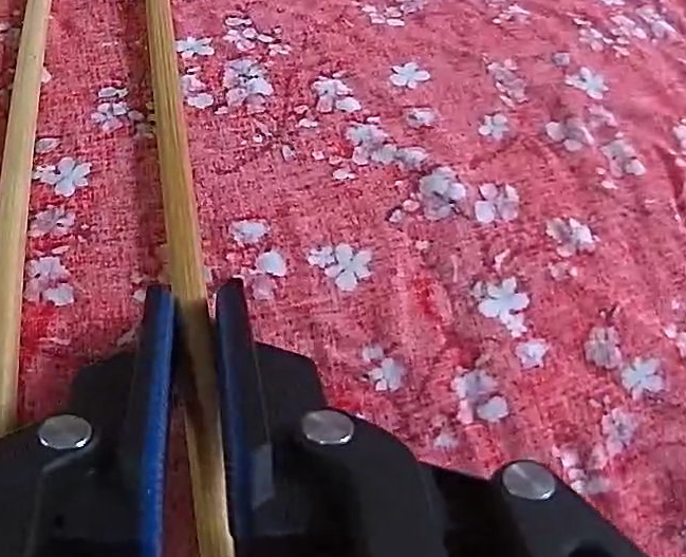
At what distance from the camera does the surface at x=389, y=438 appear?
8.2 centimeters.
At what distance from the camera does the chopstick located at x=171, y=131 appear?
14.9 centimeters.
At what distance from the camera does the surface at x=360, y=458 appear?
7.8 centimeters.
